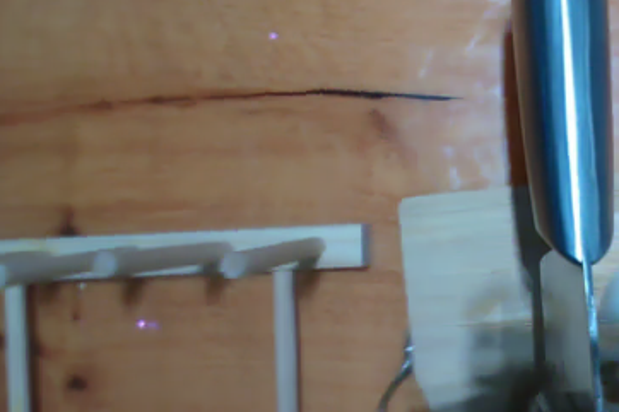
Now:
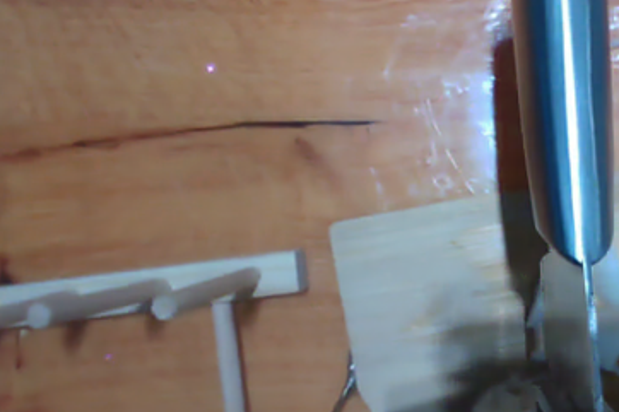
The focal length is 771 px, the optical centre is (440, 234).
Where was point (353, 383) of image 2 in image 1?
[409, 366]
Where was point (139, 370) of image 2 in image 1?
[194, 333]
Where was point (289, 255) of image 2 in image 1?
[355, 228]
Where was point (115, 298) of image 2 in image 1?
[177, 256]
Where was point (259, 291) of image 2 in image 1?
[322, 262]
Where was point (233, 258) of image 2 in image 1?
[298, 227]
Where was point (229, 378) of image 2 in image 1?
[284, 349]
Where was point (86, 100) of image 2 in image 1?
[164, 55]
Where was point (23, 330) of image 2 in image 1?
[82, 283]
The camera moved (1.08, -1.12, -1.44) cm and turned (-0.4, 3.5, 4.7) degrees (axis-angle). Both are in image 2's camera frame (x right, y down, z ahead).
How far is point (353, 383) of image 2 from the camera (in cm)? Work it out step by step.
Same point in image 1: (409, 366)
Lens distortion: small
Corrected for the turn = (409, 366) rotated by (0.4, -3.5, -4.7) degrees = (373, 365)
Disparity in x = 373 - 353 = 20 px
Pixels from centre = 373 - 440 = -67 px
Depth = (focal length * move right - pixels from centre * move ahead) / disparity = (771 * 1.08 - (-67) * (-1.44)) / 20 = (832.68 - 96.48) / 20 = 736.2 / 20 = 36.8 cm
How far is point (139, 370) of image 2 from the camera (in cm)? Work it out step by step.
Same point in image 1: (194, 333)
Lens distortion: small
Corrected for the turn = (194, 333) rotated by (0.4, -3.5, -4.7) degrees = (150, 352)
Disparity in y = 352 - 370 = -18 px
Pixels from centre = 352 - 234 = 118 px
Depth = (focal length * move down - pixels from centre * move ahead) / disparity = (771 * (-1.12) - 118 * (-1.44)) / (-18) = (-863.52 - (-169.92)) / (-18) = -693.6 / (-18) = 38.5 cm
